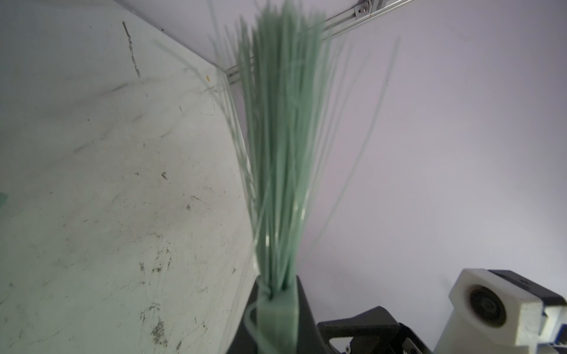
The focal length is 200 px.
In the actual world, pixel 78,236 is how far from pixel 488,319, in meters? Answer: Approx. 0.315 m
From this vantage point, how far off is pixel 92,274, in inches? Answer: Approx. 6.9 in
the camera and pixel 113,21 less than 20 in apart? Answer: Yep
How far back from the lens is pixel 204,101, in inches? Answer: Approx. 15.8 in
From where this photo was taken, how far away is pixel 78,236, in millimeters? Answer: Approx. 173 mm
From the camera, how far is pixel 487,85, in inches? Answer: Approx. 17.1 in
